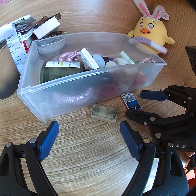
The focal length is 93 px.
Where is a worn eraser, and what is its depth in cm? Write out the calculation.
Pixel: (104, 113)
Edge pixels: (91, 110), (117, 116)
Apparent size = sqrt((117 - 91)^2 + (116 - 110)^2) = 27 px
Actual size ≈ 4.0 cm
Distance = focal length * actual size / apparent size = 93 * 4.0 / 27 = 13.8 cm
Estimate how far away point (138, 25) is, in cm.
25.7
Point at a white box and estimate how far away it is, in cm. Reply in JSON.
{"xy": [46, 27], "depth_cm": 17.4}
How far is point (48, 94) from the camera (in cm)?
8.9
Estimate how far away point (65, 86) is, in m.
0.09
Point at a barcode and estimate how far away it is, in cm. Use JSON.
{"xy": [129, 98], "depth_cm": 16.3}
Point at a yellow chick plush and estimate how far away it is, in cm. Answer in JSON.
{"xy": [151, 36], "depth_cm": 22.3}
